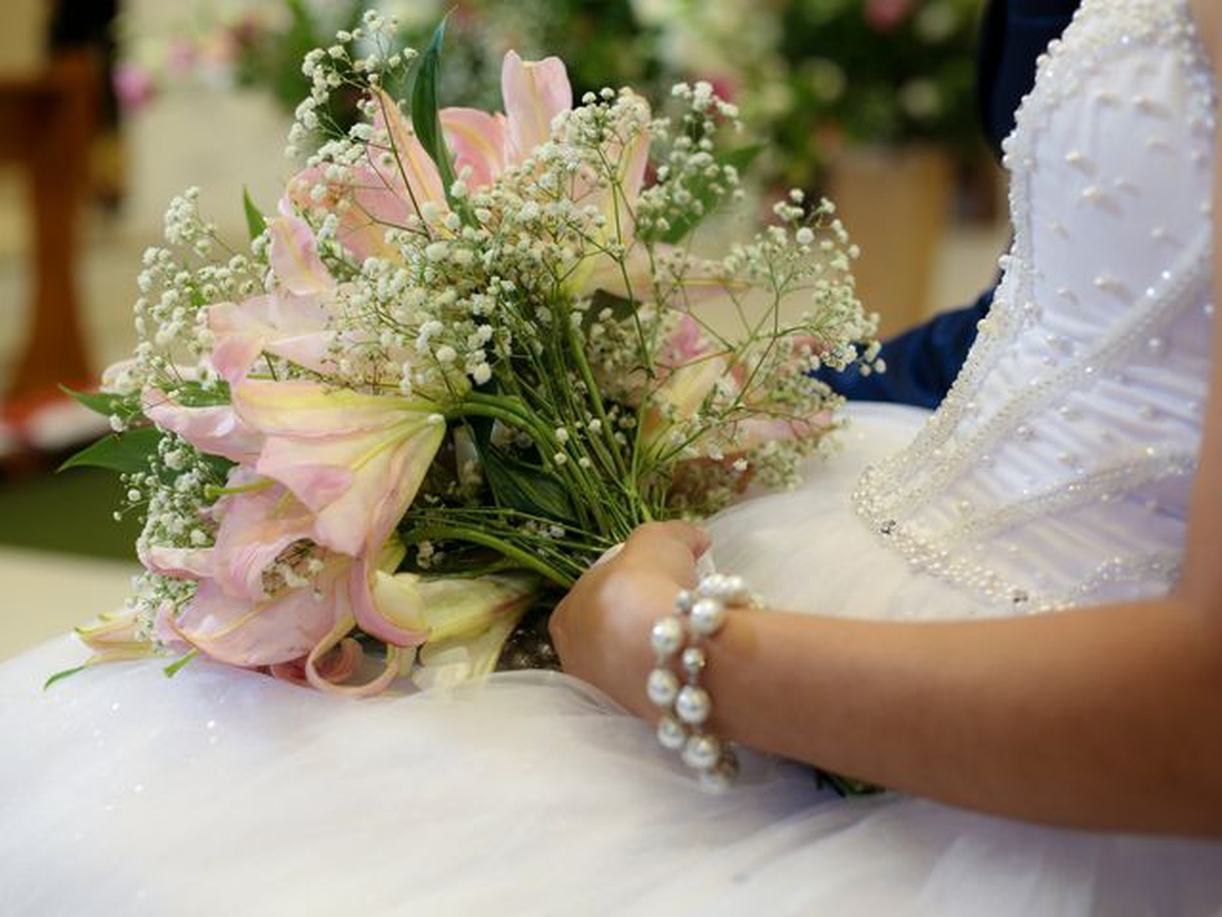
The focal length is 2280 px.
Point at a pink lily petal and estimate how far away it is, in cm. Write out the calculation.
Pixel: (342, 455)
Opposite edges: (235, 388), (413, 497)
Size in the image = √((413 − 235)² + (497 − 388)²) = 209 px
Real size ≈ 8.0 cm
Depth = focal length × real size / size in the image = 2280 × 8.0 / 209 = 87.3 cm
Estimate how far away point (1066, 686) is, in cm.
76.5
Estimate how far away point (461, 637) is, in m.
0.943
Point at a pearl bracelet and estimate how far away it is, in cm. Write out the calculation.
Pixel: (692, 661)
Opposite edges: (701, 784), (703, 577)
Size in the image = √((703 − 701)² + (784 − 577)²) = 207 px
Real size ≈ 7.5 cm
Depth = focal length × real size / size in the image = 2280 × 7.5 / 207 = 82.6 cm
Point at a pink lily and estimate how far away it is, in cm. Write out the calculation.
Pixel: (419, 174)
Opposite edges: (302, 209), (568, 83)
Size in the image = √((568 − 302)² + (209 − 83)²) = 294 px
Real size ≈ 12.2 cm
Depth = focal length × real size / size in the image = 2280 × 12.2 / 294 = 94.6 cm
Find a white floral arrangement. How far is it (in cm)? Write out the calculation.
Pixel: (453, 373)
Opposite edges: (81, 631), (797, 195)
Size in the image = √((797 − 81)² + (631 − 195)²) = 838 px
Real size ≈ 34.7 cm
Depth = focal length × real size / size in the image = 2280 × 34.7 / 838 = 94.4 cm
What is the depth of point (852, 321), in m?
0.995
